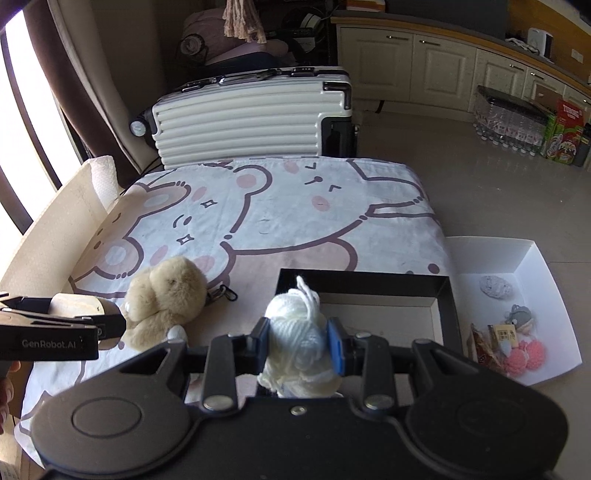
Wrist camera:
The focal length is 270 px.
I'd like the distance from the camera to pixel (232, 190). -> About 0.547 m
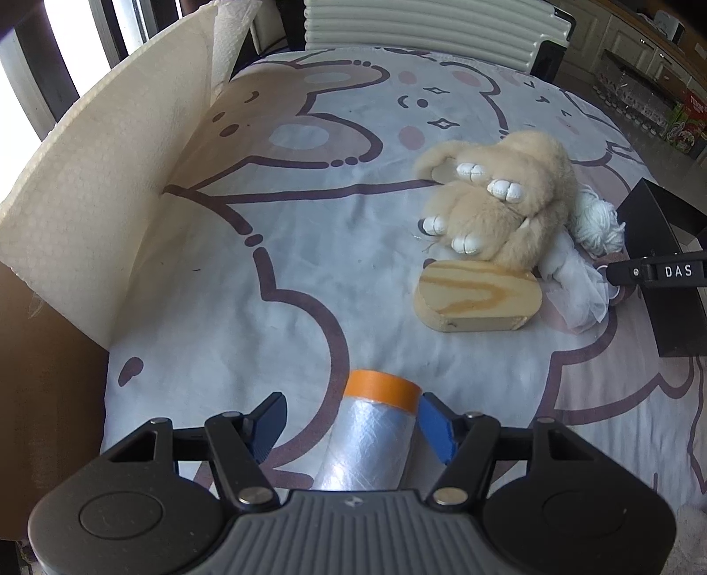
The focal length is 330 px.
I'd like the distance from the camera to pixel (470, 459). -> About 0.073 m
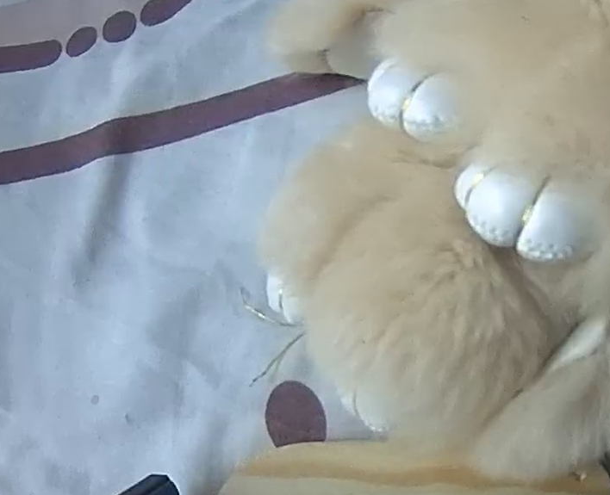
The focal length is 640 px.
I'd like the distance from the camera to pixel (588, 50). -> About 0.103 m
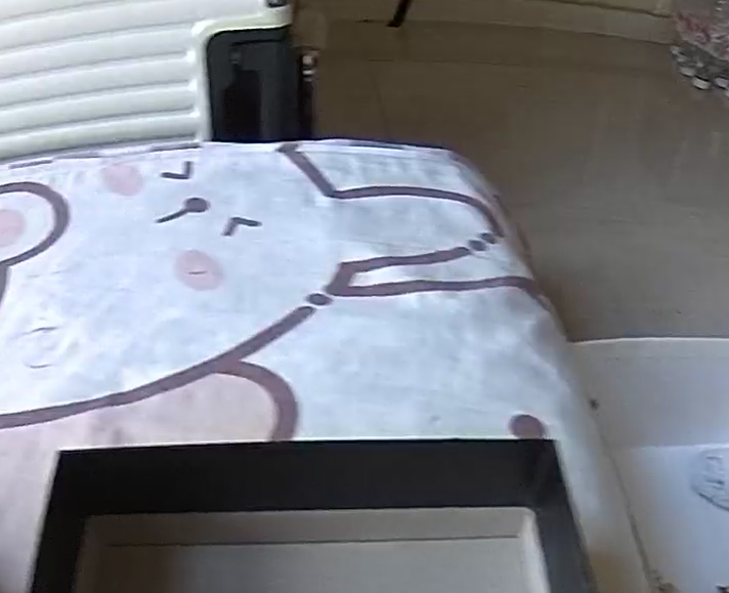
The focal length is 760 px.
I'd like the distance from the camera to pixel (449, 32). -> About 1.384 m
